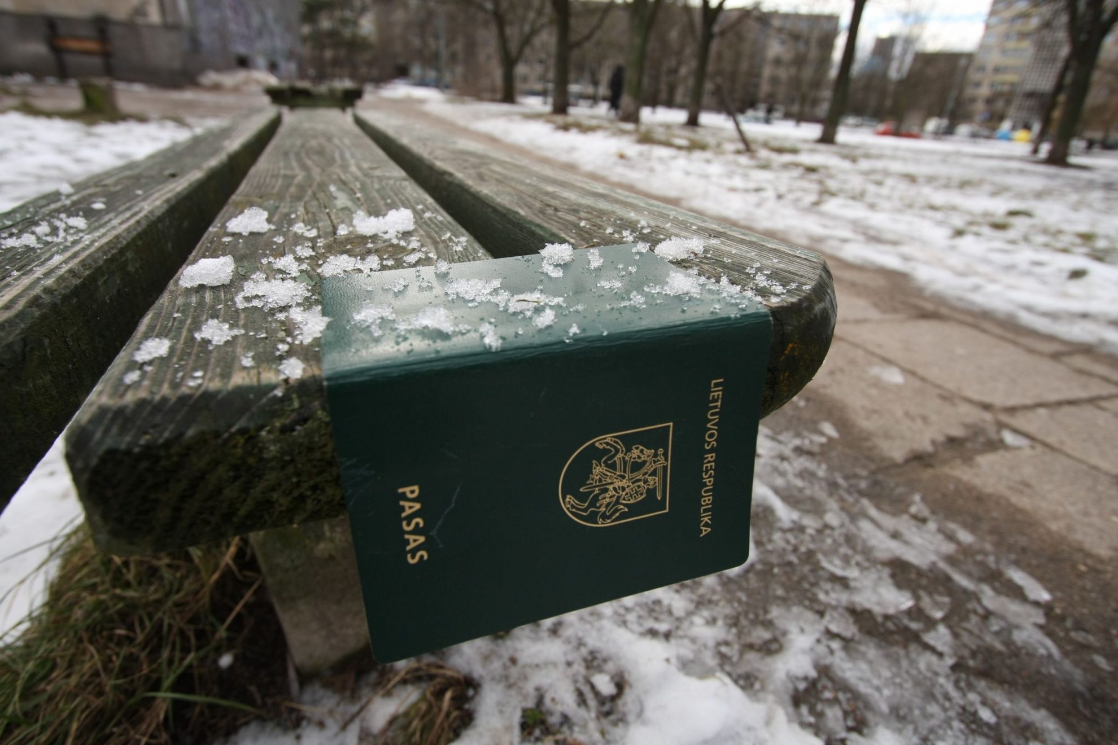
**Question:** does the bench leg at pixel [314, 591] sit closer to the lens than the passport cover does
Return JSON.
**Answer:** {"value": false}

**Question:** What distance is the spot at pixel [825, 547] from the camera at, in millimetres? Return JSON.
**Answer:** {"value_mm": 419}

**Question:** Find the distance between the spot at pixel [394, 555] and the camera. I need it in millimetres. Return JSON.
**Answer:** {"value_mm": 177}

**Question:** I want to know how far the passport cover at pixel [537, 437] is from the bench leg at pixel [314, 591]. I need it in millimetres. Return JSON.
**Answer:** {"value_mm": 212}

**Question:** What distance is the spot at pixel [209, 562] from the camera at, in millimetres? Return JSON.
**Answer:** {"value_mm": 378}

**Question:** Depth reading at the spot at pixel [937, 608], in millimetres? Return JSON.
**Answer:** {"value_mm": 376}

